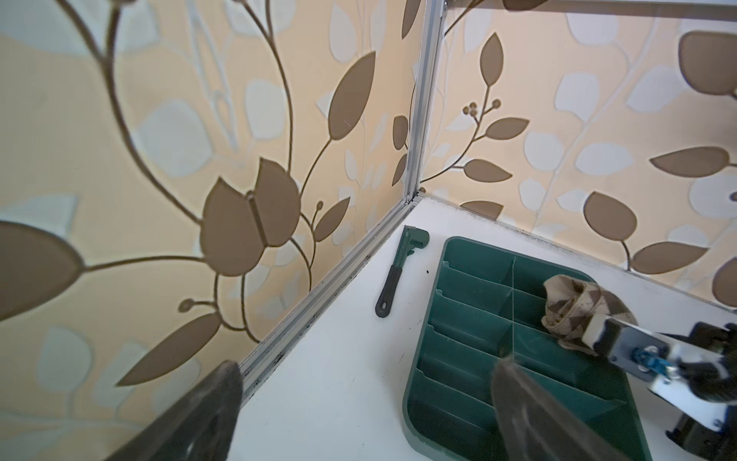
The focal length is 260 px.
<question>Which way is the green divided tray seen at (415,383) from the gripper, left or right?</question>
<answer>Right</answer>
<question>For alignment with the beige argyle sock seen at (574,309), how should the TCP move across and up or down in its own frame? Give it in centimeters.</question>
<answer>Right 26.9 centimeters, down 14.6 centimeters</answer>
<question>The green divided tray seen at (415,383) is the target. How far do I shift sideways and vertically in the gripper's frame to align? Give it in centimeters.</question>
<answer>Right 6.4 centimeters, down 22.6 centimeters</answer>
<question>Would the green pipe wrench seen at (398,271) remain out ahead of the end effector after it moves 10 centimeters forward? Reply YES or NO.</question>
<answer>YES</answer>
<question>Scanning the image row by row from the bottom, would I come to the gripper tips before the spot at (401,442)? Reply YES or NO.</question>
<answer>NO</answer>
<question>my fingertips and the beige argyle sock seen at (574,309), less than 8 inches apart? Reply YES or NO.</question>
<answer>NO</answer>
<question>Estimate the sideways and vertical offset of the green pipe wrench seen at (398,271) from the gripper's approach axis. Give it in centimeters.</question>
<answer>Right 6.5 centimeters, down 20.4 centimeters</answer>
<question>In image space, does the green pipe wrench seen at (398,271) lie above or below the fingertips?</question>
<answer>Above</answer>
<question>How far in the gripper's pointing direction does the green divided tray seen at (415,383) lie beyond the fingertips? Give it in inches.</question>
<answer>5.9 inches</answer>
